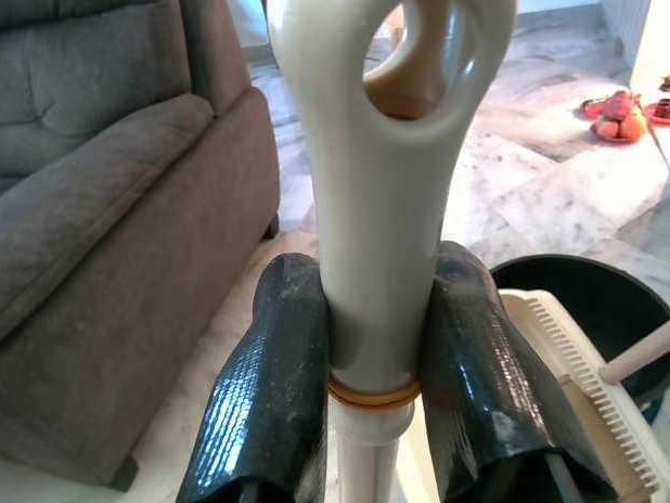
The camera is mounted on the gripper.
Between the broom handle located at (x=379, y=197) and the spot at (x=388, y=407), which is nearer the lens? The broom handle located at (x=379, y=197).
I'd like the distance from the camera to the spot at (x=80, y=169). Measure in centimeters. 75.6 centimeters.
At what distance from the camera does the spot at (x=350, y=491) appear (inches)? 5.2 inches.
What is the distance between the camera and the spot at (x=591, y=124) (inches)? 60.2 inches.
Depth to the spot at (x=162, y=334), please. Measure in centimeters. 83.6 centimeters.
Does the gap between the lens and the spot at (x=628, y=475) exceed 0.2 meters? Yes.
